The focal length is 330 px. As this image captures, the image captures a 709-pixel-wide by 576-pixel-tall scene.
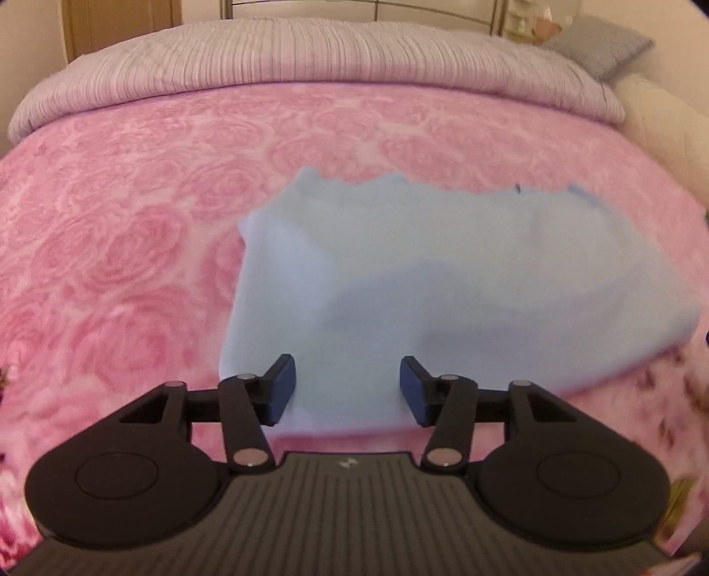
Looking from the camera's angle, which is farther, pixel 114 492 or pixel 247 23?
pixel 247 23

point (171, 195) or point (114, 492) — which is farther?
point (171, 195)

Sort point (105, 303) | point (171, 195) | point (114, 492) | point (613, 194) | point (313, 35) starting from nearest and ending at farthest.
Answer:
point (114, 492) → point (105, 303) → point (171, 195) → point (613, 194) → point (313, 35)

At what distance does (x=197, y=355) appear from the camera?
0.648 feet

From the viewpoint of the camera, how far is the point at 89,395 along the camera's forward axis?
0.534 feet

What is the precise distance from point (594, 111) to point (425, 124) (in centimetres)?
77.7

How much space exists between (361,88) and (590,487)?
0.744 metres

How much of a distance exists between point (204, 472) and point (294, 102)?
0.611m

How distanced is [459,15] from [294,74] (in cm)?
172.3

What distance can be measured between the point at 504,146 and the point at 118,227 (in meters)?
0.575

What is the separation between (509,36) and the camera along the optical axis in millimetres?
1415

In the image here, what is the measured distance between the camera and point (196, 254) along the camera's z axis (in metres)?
0.264

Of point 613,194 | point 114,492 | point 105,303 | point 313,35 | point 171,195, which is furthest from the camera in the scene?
point 313,35

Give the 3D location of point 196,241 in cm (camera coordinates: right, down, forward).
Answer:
(-13.7, -4.1, 27.6)

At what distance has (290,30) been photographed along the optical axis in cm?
64.7

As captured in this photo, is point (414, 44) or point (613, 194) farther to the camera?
point (414, 44)

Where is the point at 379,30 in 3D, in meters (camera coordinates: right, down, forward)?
(0.085, -0.691, 0.701)

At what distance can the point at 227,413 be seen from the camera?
0.257ft

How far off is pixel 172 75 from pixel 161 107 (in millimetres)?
100

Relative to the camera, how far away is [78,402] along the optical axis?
0.157 meters

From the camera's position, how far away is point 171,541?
0.117 ft

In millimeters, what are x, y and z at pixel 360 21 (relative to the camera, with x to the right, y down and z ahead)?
(74, -1562, 1501)

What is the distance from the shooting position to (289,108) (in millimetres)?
512
